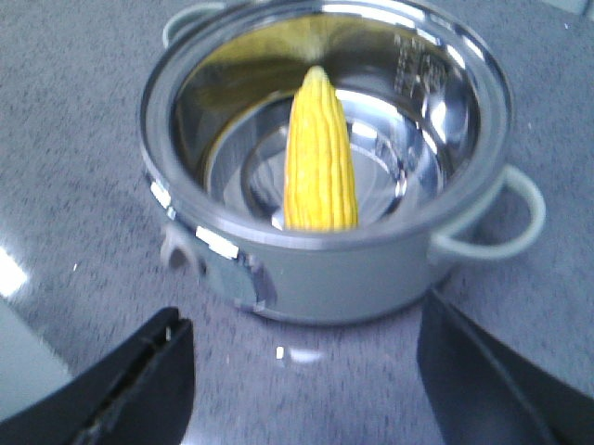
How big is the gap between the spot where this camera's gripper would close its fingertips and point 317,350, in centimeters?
23.3

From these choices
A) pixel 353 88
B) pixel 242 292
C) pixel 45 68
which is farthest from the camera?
pixel 45 68

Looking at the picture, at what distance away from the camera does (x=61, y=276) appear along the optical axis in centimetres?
38.3

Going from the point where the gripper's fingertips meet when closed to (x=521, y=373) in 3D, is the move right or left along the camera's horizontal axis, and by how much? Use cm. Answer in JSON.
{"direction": "right", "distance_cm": 3.6}

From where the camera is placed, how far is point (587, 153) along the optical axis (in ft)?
1.395

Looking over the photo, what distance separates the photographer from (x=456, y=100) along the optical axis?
0.322 meters

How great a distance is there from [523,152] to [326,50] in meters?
0.210

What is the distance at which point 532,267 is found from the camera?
366 mm

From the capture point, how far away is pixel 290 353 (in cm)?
33.8

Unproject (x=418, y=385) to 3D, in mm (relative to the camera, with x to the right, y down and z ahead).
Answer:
(87, 121, 322)

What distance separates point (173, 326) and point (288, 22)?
12.20 inches

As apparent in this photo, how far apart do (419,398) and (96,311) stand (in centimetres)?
25.3

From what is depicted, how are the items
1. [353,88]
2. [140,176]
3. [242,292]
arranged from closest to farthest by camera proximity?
[242,292] → [353,88] → [140,176]

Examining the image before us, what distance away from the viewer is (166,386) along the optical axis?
9.7 centimetres

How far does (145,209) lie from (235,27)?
7.02 inches

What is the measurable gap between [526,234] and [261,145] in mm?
233

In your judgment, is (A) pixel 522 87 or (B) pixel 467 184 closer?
(B) pixel 467 184

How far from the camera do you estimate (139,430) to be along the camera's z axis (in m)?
0.084

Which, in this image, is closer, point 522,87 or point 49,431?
point 49,431

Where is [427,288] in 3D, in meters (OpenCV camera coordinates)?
(0.094, 0.054, 0.323)

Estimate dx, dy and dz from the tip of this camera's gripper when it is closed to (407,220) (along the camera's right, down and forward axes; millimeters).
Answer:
(58, -27, 128)

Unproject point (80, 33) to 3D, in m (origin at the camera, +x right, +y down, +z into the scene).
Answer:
(-0.260, -0.217, 0.562)

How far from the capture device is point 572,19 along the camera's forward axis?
1.745 feet

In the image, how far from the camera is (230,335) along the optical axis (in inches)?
13.70

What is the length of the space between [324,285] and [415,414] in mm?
122

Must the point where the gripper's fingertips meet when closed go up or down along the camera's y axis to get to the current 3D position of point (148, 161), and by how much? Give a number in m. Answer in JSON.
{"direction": "up", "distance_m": 0.061}
